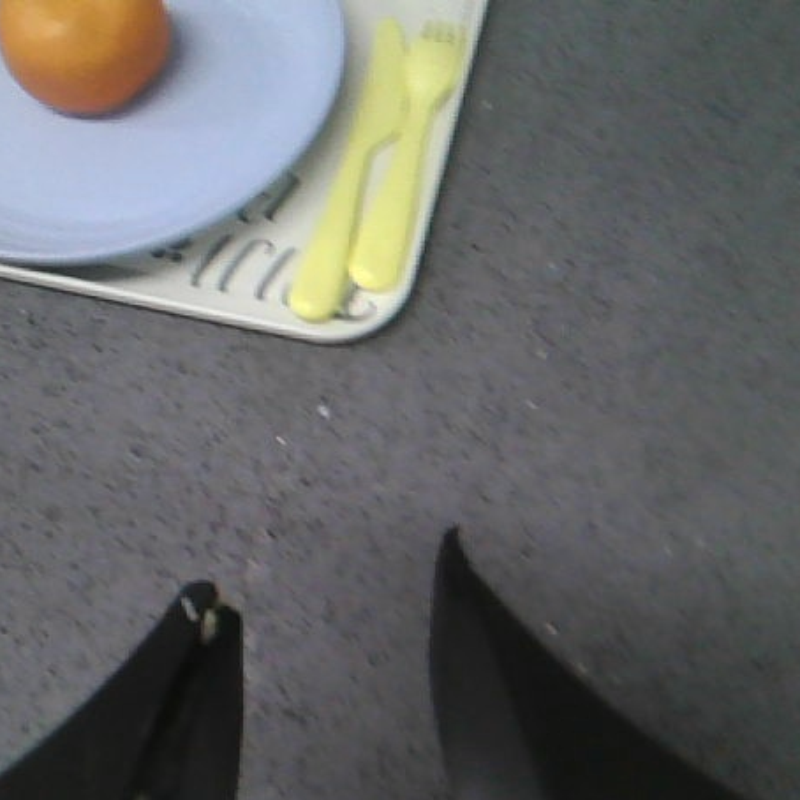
**Which way should the gripper move sideways to get away from the orange seen at (x=83, y=57), left or right? Answer in JSON.**
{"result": "right"}

**Would the plate seen at (x=6, y=177) be close enough for the gripper if its fingertips can move just 0.7 meters? Answer in JSON.**
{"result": true}

